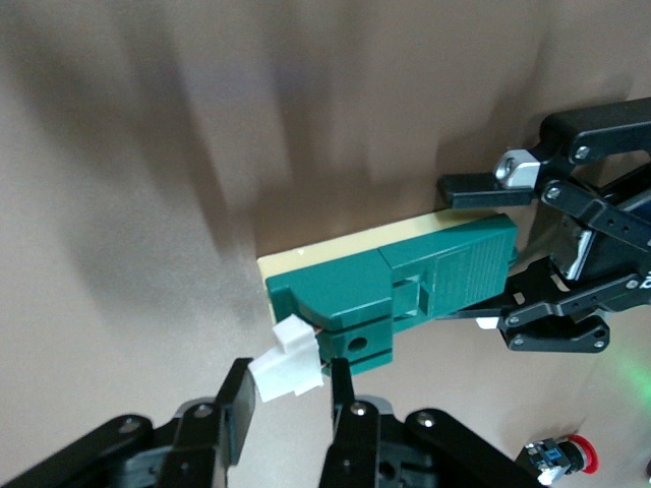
Does the point at (607, 131) fall at a range of less than 70 mm from the camera? True or false? Answer: false
depth of the point at (383, 348)
In millimeters, please. Roughly is fine. Number only. Answer: 170
What's nearer the camera in this picture, the point at (378, 267) or the point at (605, 378)? Answer: point at (378, 267)
The point at (607, 131) is how far from the point at (378, 267) (millimeters)? Roughly is fine. Number only. Answer: 105
Kindly provide the distance between the point at (172, 289) and the point at (605, 378). In millimeters, please. Roughly is fine. Number only. Answer: 423
Is the point at (172, 289) nearer than 100 mm to the camera or not? True or false? Answer: false
what is distance of the point at (296, 32) to the camera
In millimeters, please. Roughly is fine. Number only. Answer: 134
